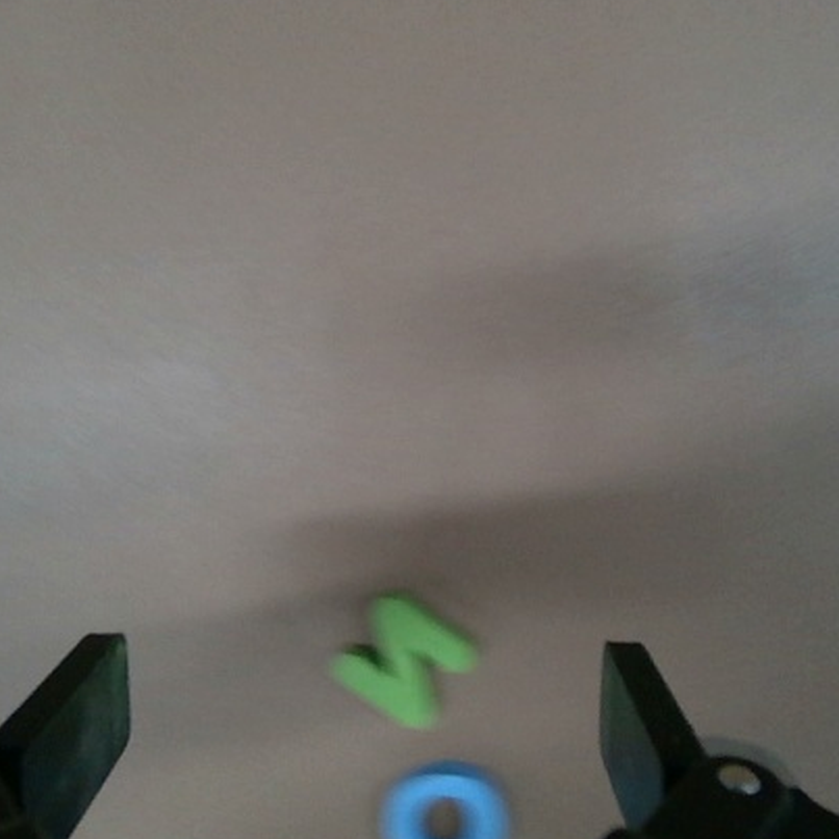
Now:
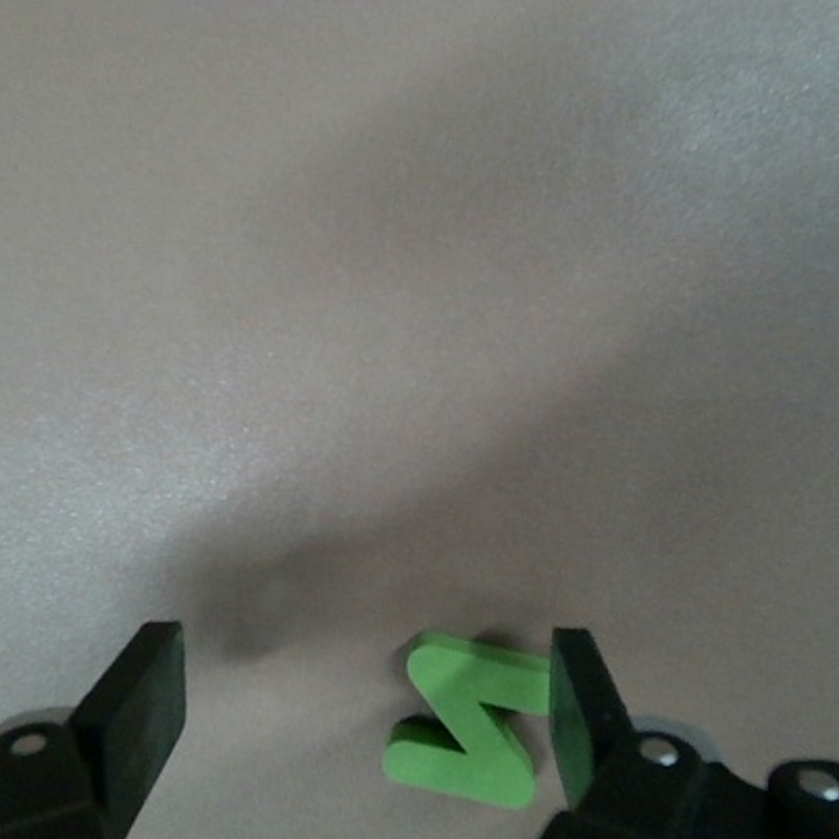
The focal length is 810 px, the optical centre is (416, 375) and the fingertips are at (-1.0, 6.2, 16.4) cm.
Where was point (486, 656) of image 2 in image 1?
[429, 622]
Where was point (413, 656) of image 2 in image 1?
[378, 603]
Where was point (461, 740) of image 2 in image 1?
[390, 668]
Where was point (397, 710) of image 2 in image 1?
[348, 633]
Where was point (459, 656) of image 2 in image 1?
[411, 614]
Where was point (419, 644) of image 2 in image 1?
[387, 596]
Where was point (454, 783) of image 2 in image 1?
[373, 694]
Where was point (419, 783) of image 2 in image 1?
[348, 684]
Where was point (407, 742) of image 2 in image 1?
[348, 655]
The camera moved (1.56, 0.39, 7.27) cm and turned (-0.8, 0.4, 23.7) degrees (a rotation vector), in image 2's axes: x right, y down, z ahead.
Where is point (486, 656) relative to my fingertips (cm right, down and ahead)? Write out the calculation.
Same point in image 1: (429, 622)
Lens distortion: small
With the camera's turn undone = (429, 622) rotated by (0.8, -0.4, -23.7) degrees = (519, 585)
Disparity in y = 585 − 656 = -71 px
Pixels from centre = 585 − 375 = 210 px
Depth = (focal length × move down − pixels from centre × move ahead) ÷ disparity = (810 × 0.39 − 210 × 7.27) ÷ (-71) = (315.9 − 1526.7) ÷ (-71) = -1210.8 ÷ (-71) = 17.1 cm
Right of the camera = (x − centre x) × depth ÷ focal length = (486 − 416) × 17.1 ÷ 810 = 1.5 cm
Down from the camera = (y − centre y) × depth ÷ focal length = (656 − 375) × 17.1 ÷ 810 = 5.9 cm
Offset = (right, down, depth) − fingertips = (1.5, 5.9, 17.1) − (-1.0, 6.2, 16.4) = (2.5, -0.3, 0.7) cm
Is that point where the fingertips would close? maybe
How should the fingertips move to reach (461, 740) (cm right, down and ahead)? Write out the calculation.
Same point in image 1: (390, 668)
Lens distortion: small
With the camera's turn undone = (390, 668) rotated by (0.8, -0.4, -23.7) degrees = (502, 642)
Disparity in y = 642 − 740 = -98 px
Pixels from centre = 642 − 375 = 267 px
Depth = (focal length × move down − pixels from centre × move ahead) ÷ disparity = (810 × 0.39 − 267 × 7.27) ÷ (-98) = (315.9 − 1941.09) ÷ (-98) = -1625.19 ÷ (-98) = 16.6 cm
Right of the camera = (x − centre x) × depth ÷ focal length = (461 − 416) × 16.6 ÷ 810 = 0.9 cm
Down from the camera = (y − centre y) × depth ÷ focal length = (740 − 375) × 16.6 ÷ 810 = 7.5 cm
Offset = (right, down, depth) − fingertips = (0.9, 7.5, 16.6) − (-1.0, 6.2, 16.4) = (1.9, 1.3, 0.2) cm
Is that point where the fingertips would close? maybe
